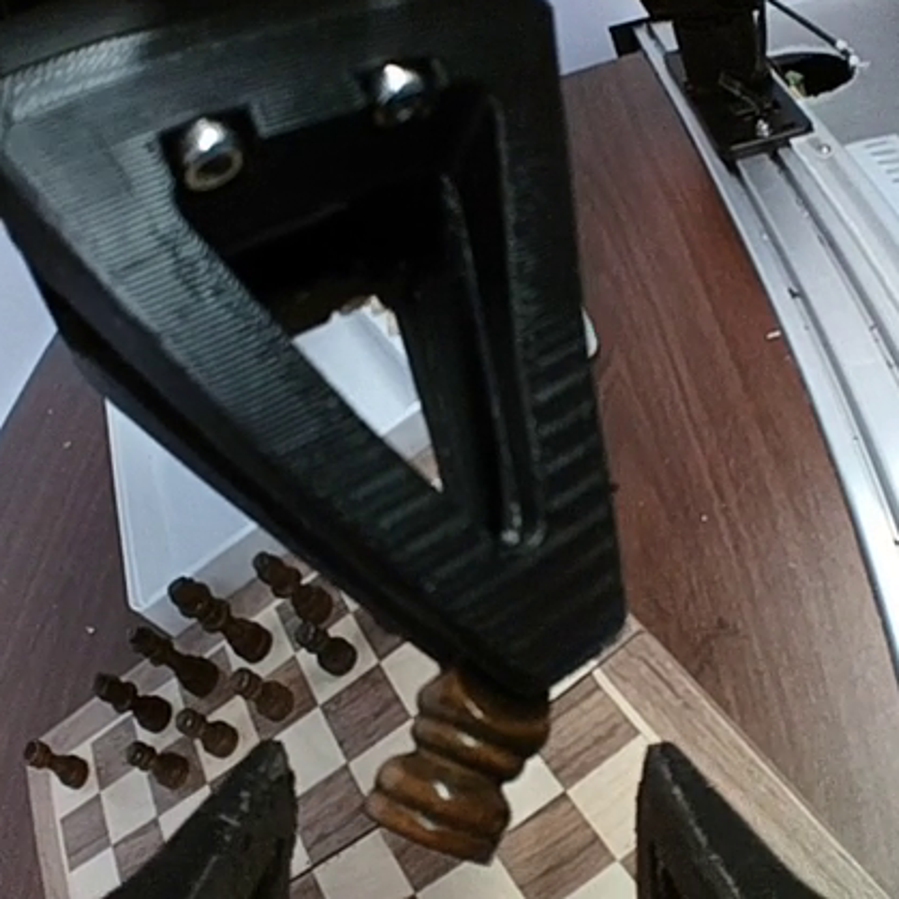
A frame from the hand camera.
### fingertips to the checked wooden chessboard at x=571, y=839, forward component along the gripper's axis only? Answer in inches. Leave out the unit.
2.3

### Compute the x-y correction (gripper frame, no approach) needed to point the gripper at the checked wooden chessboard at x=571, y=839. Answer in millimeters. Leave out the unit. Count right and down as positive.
+32, +116

